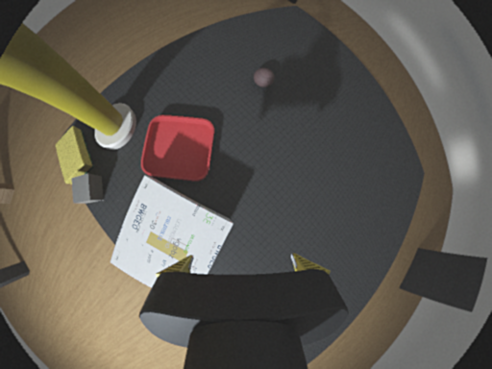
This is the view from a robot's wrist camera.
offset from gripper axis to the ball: right: 43 millimetres, up: 237 millimetres
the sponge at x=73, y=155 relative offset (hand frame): left: 314 millimetres, up: 114 millimetres, forward: 79 millimetres
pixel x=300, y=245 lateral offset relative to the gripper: right: 116 millimetres
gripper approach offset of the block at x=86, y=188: 59 millimetres
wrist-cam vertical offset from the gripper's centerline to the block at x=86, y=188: up: 55 millimetres
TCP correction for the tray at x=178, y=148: left: 110 millimetres, up: 100 millimetres
